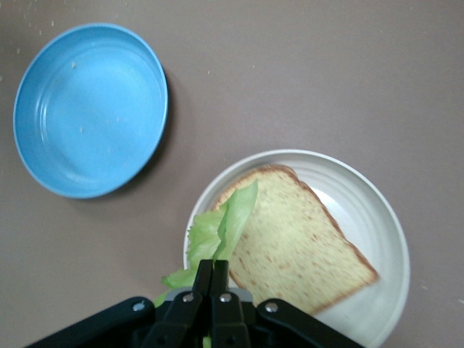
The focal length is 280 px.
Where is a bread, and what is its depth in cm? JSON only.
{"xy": [293, 257], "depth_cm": 26.4}
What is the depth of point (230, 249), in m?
0.166
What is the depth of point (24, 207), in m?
0.358
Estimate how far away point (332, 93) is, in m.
0.293
